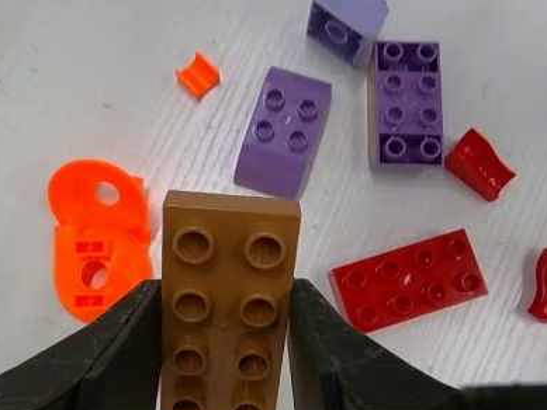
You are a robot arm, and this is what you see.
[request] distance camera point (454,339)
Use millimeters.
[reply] approx. 260 mm
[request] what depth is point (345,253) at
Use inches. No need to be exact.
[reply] approx. 10 in
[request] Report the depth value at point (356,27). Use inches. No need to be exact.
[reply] approx. 10 in
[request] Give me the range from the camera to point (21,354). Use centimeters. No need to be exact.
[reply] approx. 25 cm
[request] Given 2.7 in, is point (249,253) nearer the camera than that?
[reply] no
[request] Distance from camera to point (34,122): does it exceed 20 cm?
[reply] yes
